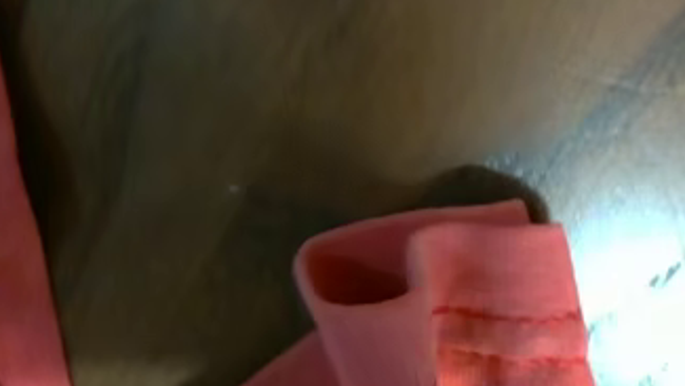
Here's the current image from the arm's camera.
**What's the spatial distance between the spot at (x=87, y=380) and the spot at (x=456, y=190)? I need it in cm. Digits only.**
6.3

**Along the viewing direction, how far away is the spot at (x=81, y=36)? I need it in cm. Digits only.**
9.1

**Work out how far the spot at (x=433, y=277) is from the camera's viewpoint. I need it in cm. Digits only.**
9.4

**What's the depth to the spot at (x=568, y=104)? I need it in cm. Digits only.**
8.8

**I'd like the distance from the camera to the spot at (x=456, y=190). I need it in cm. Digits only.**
9.3

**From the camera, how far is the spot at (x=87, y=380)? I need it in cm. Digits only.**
10.6

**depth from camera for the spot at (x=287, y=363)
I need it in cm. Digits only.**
10.1

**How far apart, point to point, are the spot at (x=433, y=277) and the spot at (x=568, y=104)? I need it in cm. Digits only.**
3.0

